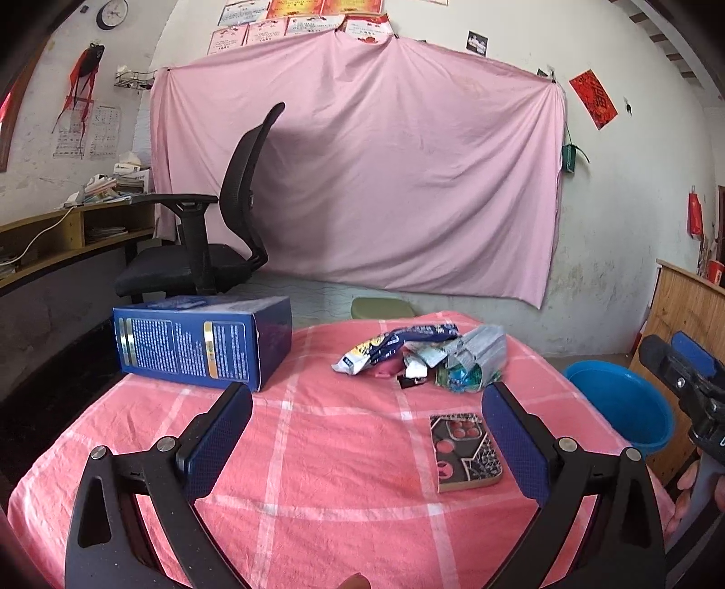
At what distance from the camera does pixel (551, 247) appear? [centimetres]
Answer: 100.4 centimeters
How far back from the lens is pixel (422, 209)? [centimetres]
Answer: 101.8 centimeters
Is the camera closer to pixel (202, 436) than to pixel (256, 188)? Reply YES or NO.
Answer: YES
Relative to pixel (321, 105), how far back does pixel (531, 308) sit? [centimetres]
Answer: 34.4 centimeters
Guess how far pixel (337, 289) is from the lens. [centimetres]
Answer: 116.3 centimeters
